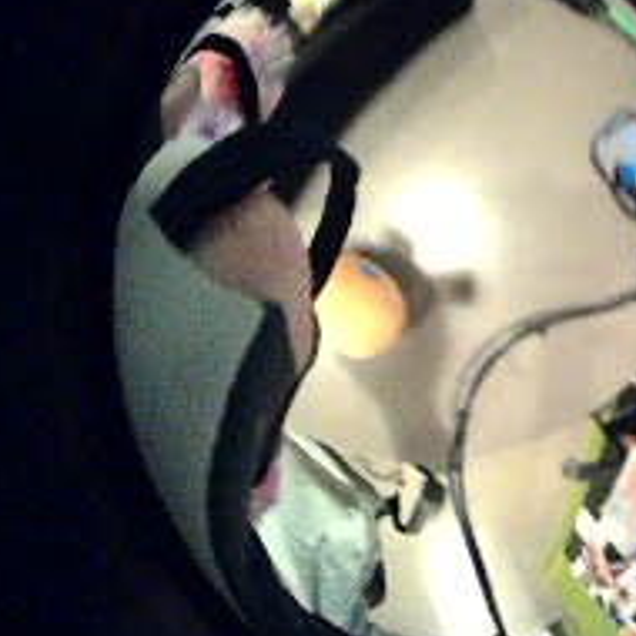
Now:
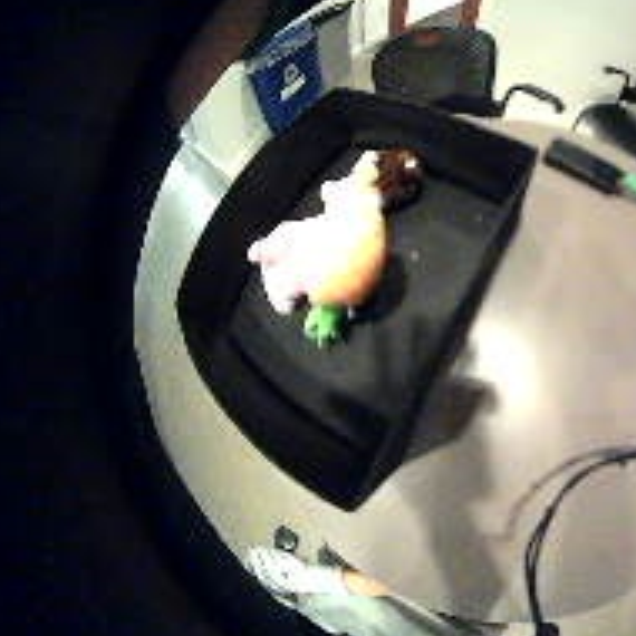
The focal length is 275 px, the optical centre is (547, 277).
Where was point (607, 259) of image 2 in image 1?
[562, 63]
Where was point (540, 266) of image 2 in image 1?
[486, 49]
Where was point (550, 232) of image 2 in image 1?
[507, 27]
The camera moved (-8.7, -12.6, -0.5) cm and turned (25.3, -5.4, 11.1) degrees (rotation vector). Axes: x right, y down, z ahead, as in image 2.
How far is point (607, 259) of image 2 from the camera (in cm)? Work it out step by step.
Same point in image 1: (562, 63)
Lens distortion: too large to triangulate
Estimated depth: about 44.6 cm
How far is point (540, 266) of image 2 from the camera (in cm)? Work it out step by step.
Same point in image 1: (486, 49)
Lens distortion: too large to triangulate
Estimated depth: about 40.1 cm
